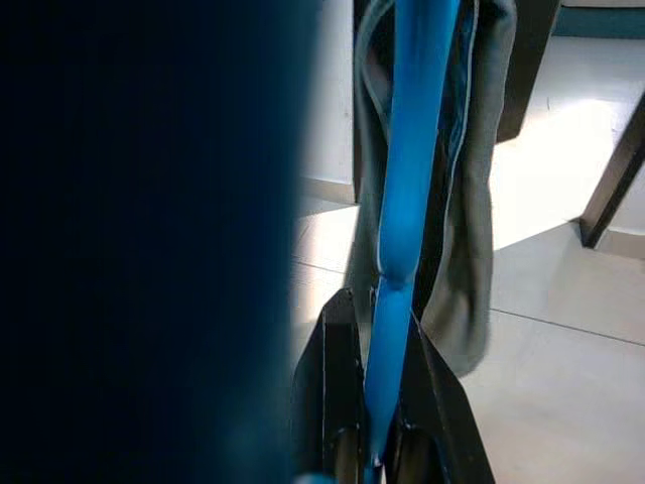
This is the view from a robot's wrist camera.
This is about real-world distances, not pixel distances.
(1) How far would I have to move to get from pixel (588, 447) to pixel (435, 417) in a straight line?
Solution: 37.9 inches
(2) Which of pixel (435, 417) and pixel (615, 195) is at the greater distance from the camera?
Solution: Pixel (615, 195)
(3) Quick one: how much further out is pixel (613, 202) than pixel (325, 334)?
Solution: 39.4 inches
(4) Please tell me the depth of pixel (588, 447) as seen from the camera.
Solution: 31.3 inches
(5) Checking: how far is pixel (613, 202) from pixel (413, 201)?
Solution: 50.2 inches
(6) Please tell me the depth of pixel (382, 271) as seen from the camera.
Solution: 2.6 inches
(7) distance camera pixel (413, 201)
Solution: 2.5 inches
